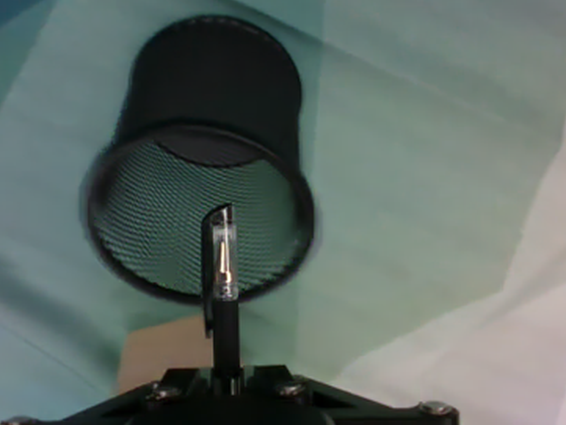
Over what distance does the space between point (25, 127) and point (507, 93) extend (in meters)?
0.238

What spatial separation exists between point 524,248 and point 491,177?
5.6 cm

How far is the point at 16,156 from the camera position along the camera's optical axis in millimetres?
365

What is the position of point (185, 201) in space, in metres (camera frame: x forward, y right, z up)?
(0.342, -0.047, 0.005)

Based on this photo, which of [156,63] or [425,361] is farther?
[425,361]

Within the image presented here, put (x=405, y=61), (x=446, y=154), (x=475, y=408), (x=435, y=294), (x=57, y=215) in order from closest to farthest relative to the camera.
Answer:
(x=405, y=61), (x=446, y=154), (x=57, y=215), (x=435, y=294), (x=475, y=408)

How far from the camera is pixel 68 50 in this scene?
1.072 ft

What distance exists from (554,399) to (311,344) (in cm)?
17.3

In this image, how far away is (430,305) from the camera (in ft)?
1.431

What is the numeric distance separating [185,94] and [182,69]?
22 millimetres

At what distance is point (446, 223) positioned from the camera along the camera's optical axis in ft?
1.295

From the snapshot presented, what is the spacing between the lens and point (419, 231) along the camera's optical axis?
1.309ft

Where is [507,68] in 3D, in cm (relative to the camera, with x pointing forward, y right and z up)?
(33.5, 10.3, 6.7)

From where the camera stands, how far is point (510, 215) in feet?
1.285

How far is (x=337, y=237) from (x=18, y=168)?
0.179 metres

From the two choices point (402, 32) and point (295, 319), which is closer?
point (402, 32)

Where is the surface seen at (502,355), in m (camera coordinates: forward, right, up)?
(0.467, 0.139, -0.091)

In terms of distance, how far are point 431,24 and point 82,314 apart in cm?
27.1

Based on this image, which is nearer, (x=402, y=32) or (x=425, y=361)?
(x=402, y=32)

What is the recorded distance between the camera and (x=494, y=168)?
14.63 inches

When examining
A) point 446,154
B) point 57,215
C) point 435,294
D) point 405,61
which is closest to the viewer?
point 405,61

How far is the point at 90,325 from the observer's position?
0.448 meters

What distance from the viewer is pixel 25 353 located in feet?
1.526
